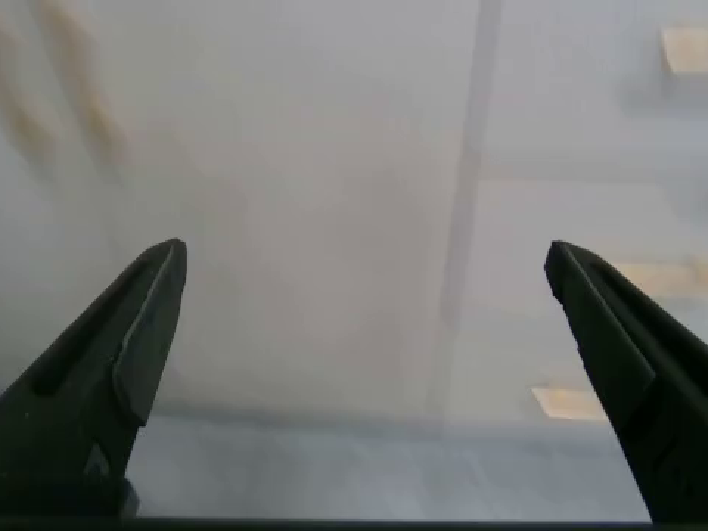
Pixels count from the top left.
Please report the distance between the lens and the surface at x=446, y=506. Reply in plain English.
From the look of it, the surface at x=446, y=506 is 0.692m from the camera.
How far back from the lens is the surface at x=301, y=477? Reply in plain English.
Relative to the camera, the surface at x=301, y=477 sits at a depth of 0.722m.
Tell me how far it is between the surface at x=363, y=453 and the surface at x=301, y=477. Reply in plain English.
Measured point to point, the surface at x=363, y=453 and the surface at x=301, y=477 are 0.100m apart.
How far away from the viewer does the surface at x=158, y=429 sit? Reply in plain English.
The surface at x=158, y=429 has a depth from the camera of 0.784m.
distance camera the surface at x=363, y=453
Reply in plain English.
The camera depth at the surface at x=363, y=453 is 0.744m.
